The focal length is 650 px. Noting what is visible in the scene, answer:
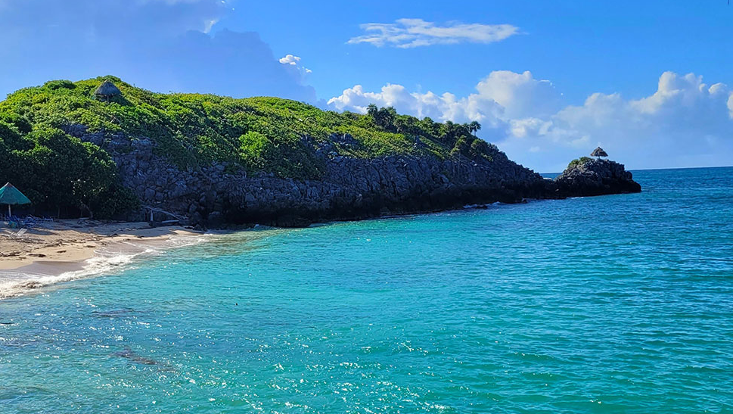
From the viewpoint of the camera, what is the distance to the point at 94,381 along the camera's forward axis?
11.6m

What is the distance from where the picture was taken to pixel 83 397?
10.8 m

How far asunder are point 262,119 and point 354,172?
43.8ft

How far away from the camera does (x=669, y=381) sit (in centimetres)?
1271

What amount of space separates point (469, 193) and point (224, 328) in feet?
179

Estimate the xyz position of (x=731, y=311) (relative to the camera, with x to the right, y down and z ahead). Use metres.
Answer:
(9.77, 2.85, 19.05)

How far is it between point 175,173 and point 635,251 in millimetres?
33794

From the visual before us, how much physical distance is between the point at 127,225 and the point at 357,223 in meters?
18.3

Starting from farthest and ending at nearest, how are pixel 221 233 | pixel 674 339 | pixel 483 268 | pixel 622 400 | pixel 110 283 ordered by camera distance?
1. pixel 221 233
2. pixel 483 268
3. pixel 110 283
4. pixel 674 339
5. pixel 622 400

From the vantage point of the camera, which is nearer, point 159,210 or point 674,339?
point 674,339

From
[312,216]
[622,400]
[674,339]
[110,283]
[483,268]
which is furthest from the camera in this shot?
[312,216]

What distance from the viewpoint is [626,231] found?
43.0 metres

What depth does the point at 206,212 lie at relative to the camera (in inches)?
1938

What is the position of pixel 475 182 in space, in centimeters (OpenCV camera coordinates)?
(1196, -268, 7614)

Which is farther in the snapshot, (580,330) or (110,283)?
(110,283)

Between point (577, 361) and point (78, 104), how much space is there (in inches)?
2067

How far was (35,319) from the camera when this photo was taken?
1660 cm

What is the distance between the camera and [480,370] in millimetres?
13118

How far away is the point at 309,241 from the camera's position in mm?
38980

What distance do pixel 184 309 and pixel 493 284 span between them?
1079 centimetres

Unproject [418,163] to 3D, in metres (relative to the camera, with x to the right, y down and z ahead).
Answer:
(5.14, -4.43, 69.13)

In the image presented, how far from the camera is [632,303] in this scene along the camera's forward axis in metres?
20.1

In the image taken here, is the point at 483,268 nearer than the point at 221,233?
Yes
